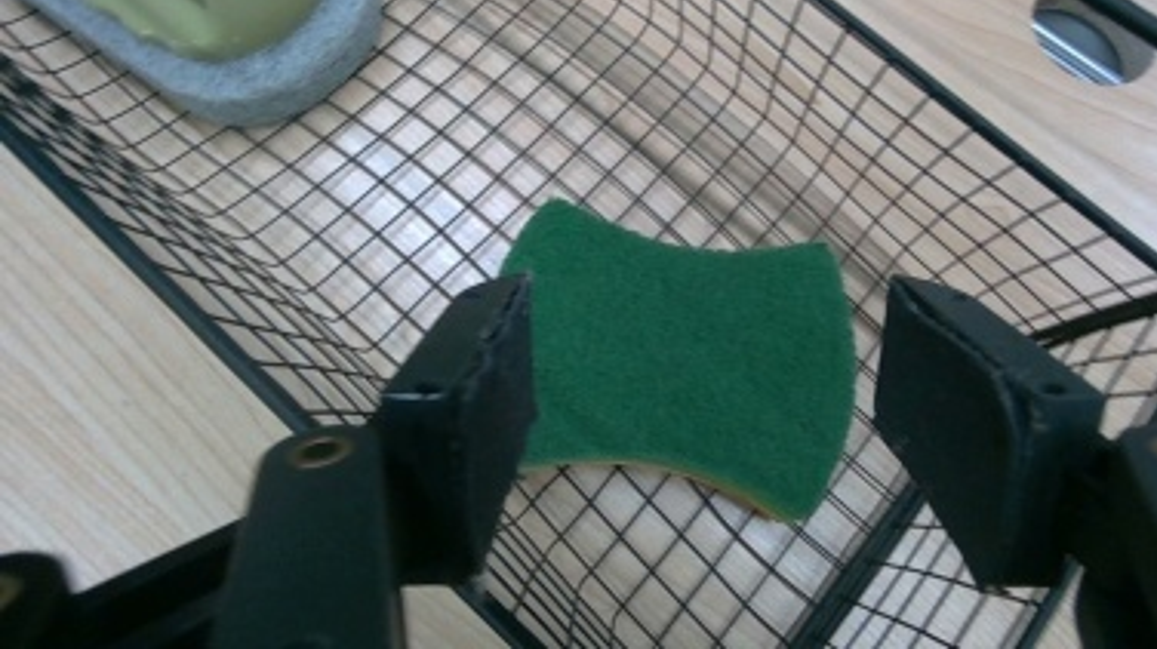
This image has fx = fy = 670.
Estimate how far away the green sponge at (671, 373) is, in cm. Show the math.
True size ≈ 5.9 cm
Edges: (656, 466), (692, 251)
Size in the image = √((692 - 656)² + (466 - 251)²) = 218 px
Depth = focal length · true size / size in the image = 670 · 5.9 / 218 = 18.1 cm
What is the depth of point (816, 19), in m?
0.250
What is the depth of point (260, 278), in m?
0.199
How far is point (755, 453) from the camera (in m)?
0.172
